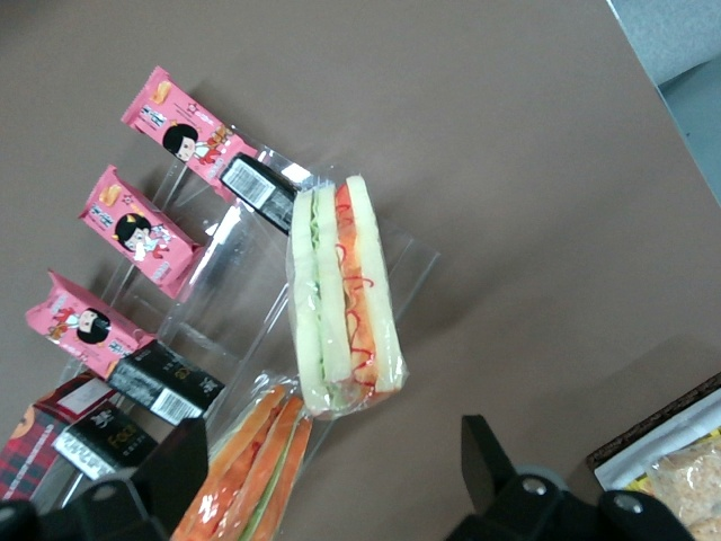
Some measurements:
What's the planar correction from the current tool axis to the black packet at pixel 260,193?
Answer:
Slide 0.063 m to the left and 0.088 m up.
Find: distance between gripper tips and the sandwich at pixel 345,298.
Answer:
approx 0.085 m
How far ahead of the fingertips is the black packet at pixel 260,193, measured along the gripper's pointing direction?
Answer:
Roughly 0.156 m.
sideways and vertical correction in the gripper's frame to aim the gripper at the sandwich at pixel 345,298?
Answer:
Aligning the claw with the sandwich at pixel 345,298 in the gripper's frame takes 0.001 m to the left and 0.029 m up.
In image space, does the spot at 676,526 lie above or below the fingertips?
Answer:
In the photo, the spot at 676,526 is below the fingertips.
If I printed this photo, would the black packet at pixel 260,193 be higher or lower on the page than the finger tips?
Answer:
In the photo, the black packet at pixel 260,193 appears higher than the finger tips.
